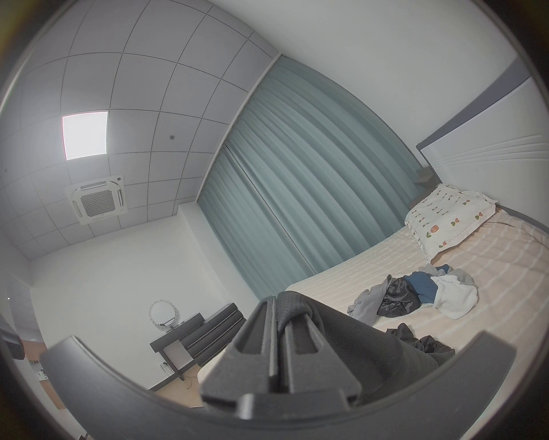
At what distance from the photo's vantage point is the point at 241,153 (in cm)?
217.6

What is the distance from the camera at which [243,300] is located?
8.912 ft

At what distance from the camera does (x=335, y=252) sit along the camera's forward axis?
1.704m

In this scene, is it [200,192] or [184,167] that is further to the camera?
[200,192]

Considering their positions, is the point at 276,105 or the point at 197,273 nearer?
the point at 276,105

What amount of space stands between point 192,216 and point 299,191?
2.493 m

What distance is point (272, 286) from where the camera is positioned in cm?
249.9

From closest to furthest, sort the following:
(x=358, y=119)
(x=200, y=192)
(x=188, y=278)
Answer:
(x=358, y=119)
(x=188, y=278)
(x=200, y=192)

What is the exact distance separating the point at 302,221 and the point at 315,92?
1.584 meters

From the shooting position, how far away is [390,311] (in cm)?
43.0

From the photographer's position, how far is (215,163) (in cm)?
261.4

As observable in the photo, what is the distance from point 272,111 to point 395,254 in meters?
2.074

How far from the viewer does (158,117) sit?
127.8 cm

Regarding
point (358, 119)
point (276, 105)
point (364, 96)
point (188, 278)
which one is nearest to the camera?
point (364, 96)

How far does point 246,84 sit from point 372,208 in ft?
7.501

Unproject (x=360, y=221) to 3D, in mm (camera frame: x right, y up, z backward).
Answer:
(933, -8, -1465)

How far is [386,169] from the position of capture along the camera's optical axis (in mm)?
1207

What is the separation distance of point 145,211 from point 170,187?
2.588ft

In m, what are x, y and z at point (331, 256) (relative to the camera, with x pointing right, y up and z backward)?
(0.713, -0.451, -1.741)

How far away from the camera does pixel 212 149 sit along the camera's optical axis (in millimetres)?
2335

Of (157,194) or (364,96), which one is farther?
(157,194)

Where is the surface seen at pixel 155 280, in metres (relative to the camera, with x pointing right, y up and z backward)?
(-2.259, -1.144, -2.237)

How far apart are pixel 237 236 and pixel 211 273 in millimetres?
996
